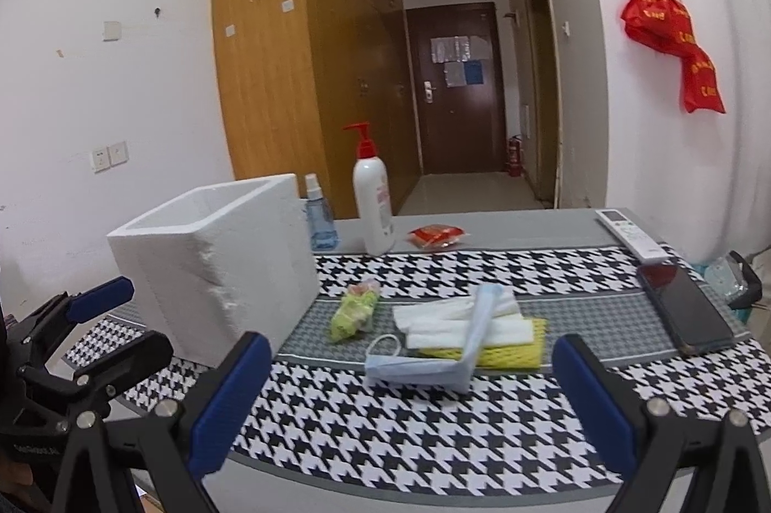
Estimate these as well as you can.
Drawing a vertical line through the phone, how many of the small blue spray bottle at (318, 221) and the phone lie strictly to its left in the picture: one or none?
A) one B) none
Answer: A) one
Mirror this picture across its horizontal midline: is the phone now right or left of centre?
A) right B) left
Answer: A) right
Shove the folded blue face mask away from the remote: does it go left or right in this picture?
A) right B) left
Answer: B) left
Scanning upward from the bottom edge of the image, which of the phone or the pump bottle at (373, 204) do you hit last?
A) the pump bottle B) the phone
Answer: A) the pump bottle
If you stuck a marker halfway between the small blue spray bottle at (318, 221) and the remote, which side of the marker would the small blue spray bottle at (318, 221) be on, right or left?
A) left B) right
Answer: A) left
